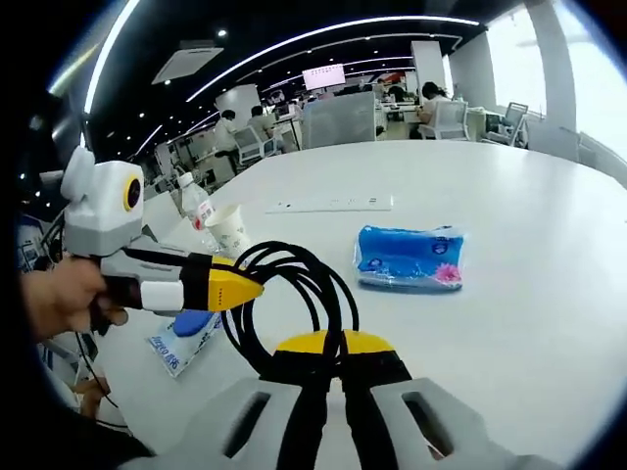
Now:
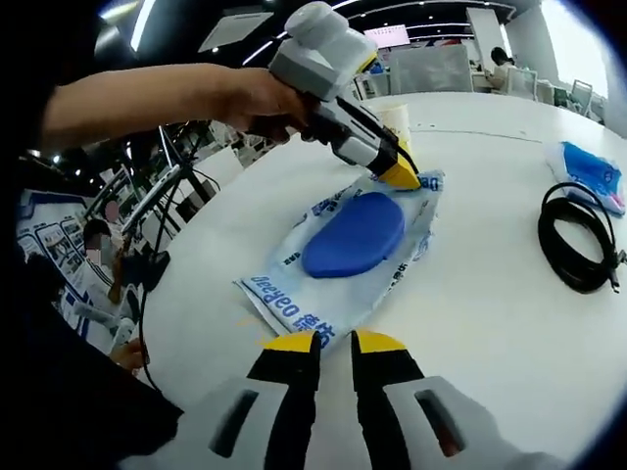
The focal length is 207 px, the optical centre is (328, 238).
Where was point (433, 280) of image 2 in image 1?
[217, 351]
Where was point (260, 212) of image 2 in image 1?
hidden
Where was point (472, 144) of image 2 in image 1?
[309, 226]
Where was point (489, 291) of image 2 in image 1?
[243, 363]
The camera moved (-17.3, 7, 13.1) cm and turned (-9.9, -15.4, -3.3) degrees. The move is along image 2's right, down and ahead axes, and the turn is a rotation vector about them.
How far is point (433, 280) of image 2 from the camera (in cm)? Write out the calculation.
Same point in image 1: (217, 351)
Lens distortion: too large to triangulate
Depth by eye ≈ 14.5 cm
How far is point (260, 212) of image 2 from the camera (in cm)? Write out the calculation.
Same point in image 1: hidden, so can't triangulate
Depth by eye ≈ 32.3 cm
